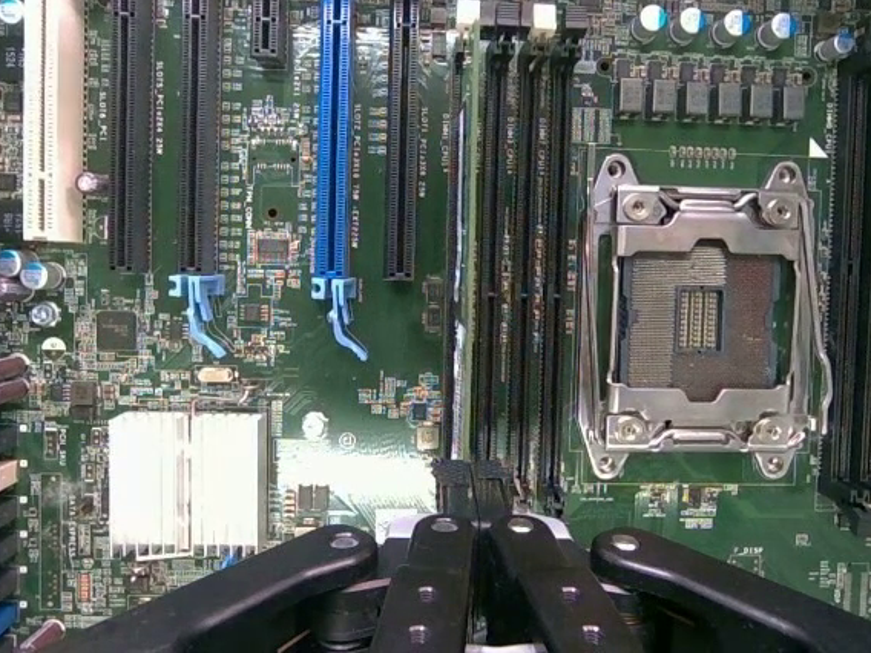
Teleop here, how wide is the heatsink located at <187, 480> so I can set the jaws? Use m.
0.045 m
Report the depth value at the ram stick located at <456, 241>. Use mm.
189 mm
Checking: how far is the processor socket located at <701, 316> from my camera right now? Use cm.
19.2 cm
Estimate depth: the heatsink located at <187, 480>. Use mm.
180 mm
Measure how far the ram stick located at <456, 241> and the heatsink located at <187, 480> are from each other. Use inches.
4.3 in
